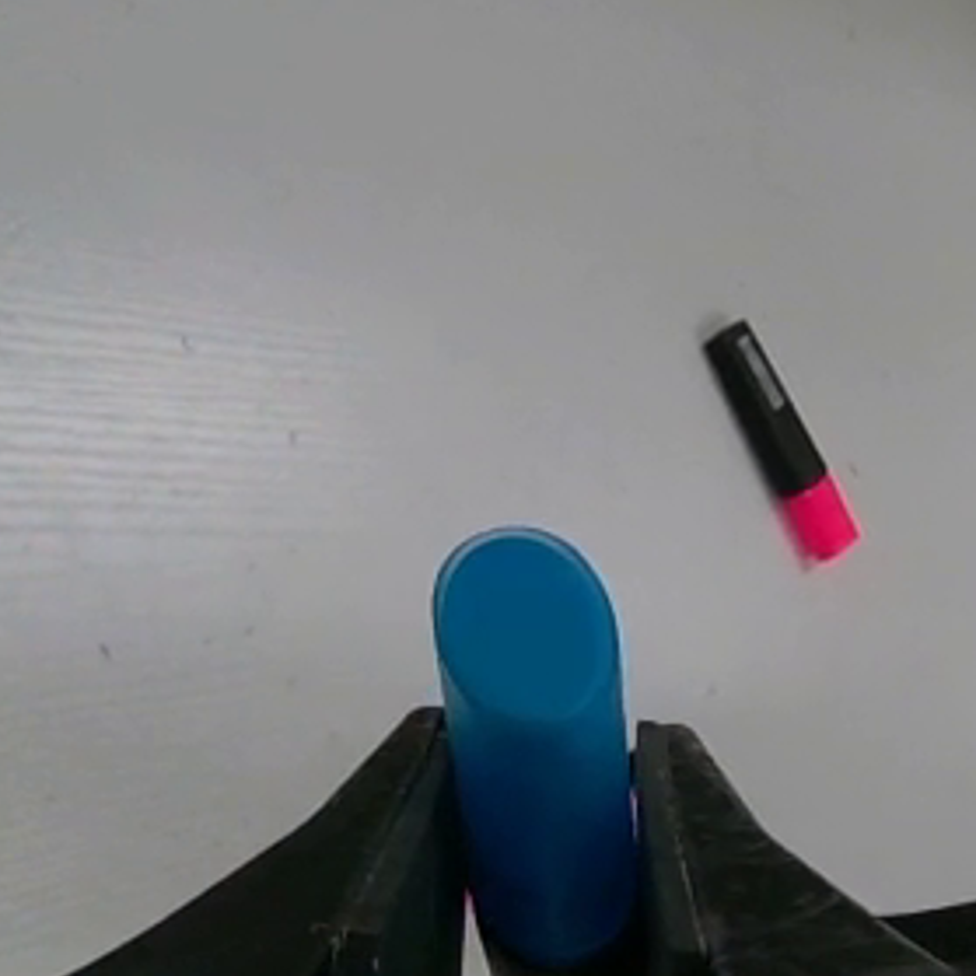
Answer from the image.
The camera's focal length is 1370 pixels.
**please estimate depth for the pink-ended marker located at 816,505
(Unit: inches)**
About 22.4 in

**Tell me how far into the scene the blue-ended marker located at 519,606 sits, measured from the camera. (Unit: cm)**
About 11.8 cm

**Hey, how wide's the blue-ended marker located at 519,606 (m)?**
About 0.015 m

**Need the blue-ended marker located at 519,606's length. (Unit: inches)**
About 1.6 in

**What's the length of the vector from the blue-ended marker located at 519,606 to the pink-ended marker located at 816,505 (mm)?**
About 462 mm

